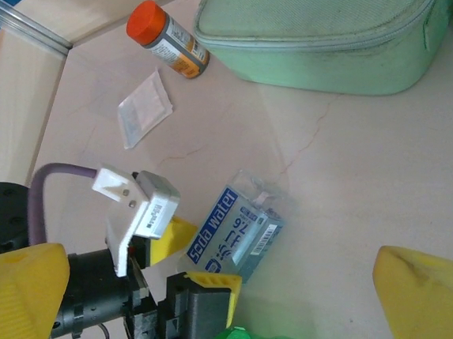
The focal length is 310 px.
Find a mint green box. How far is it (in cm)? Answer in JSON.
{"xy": [337, 26], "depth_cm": 23.0}
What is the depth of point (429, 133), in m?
0.25
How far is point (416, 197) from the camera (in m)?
0.24
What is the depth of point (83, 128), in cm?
59.0
